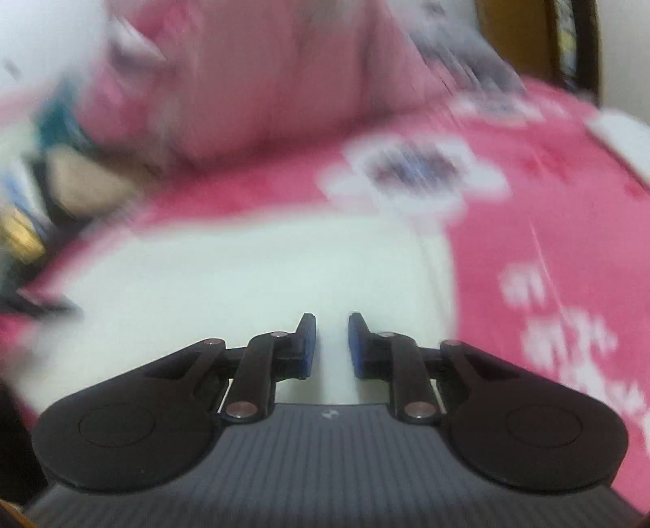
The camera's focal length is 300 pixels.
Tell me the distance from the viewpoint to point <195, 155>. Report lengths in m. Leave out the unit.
0.498

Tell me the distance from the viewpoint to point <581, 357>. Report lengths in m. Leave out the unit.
0.123

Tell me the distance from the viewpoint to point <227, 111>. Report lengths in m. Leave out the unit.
0.410

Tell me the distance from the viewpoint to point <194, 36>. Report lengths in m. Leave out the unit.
0.327

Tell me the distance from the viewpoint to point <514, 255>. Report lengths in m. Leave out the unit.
0.203

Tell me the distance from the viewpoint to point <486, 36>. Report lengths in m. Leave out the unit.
1.477

